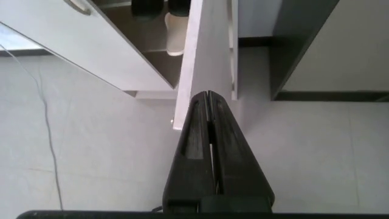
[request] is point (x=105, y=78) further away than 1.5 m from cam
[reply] No.
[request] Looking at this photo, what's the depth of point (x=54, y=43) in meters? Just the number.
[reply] 0.592
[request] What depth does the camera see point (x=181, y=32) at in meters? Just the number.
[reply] 0.661
